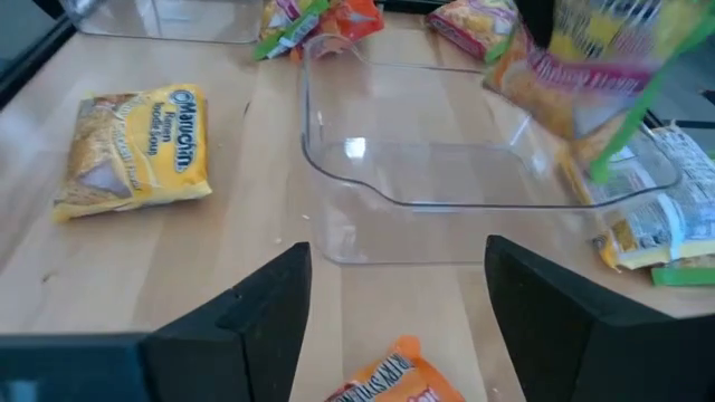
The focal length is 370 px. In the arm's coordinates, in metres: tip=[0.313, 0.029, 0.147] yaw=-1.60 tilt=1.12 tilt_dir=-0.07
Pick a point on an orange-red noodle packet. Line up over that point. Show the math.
Orange-red noodle packet: at (400, 379)
Going straight down, the gripper lands at: (353, 390)
Gap right in the picture ≈ 0.026 m
Gap up in the picture ≈ 0.005 m
Picture right, in the arm's axes = (cos(yaw), sin(yaw)) = (cos(-1.60), sin(-1.60)) = (-0.029, -1.000)
Picture up, in the arm's axes = (-sin(yaw), cos(yaw)) = (1.000, -0.029)
Move = gap right × picture right + gap up × picture up = 0.026 × (-0.029, -1.000) + 0.005 × (1.000, -0.029) = (0.004, -0.026) m
New position = tip + move = (0.313, 0.029) + (0.004, -0.026) = (0.317, 0.003) m
Distance to move = √(0.004² + (-0.026)²) = 0.026 m
Already lined up (within 0.02 m)? 0.026 ≥ 0.02, so no
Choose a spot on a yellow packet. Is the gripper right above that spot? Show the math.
Yellow packet: at (137, 151)
Going straight down, the gripper lands at: (353, 390)
Gap right in the picture ≈ -0.173 m
Gap up in the picture ≈ 0.160 m
Picture right, in the arm's axes = (cos(yaw), sin(yaw)) = (cos(-1.60), sin(-1.60)) = (-0.029, -1.000)
Picture up, in the arm's axes = (-sin(yaw), cos(yaw)) = (1.000, -0.029)
Move = gap right × picture right + gap up × picture up = -0.173 × (-0.029, -1.000) + 0.160 × (1.000, -0.029) = (0.165, 0.168) m
New position = tip + move = (0.313, 0.029) + (0.165, 0.168) = (0.478, 0.197) m
Distance to move = √(0.165² + 0.168²) = 0.235 m
Lined up (within 0.02 m)? 0.235 ≥ 0.02, so no
